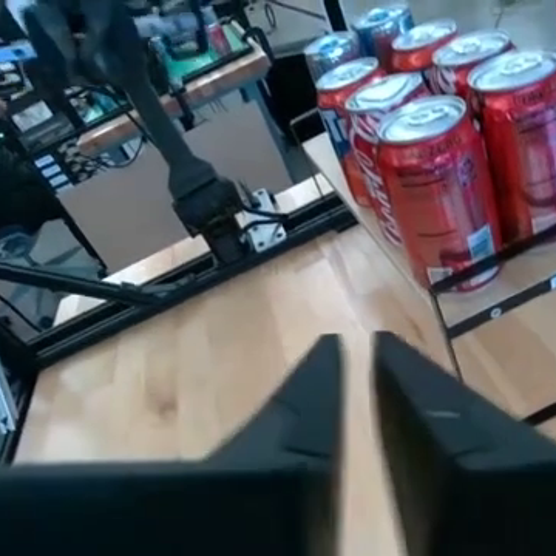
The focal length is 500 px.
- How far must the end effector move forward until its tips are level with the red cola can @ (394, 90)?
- 26.6 centimeters
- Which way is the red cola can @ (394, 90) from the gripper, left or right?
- right
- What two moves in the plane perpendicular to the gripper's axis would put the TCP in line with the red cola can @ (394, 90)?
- right: 4.9 centimeters / up: 5.5 centimeters
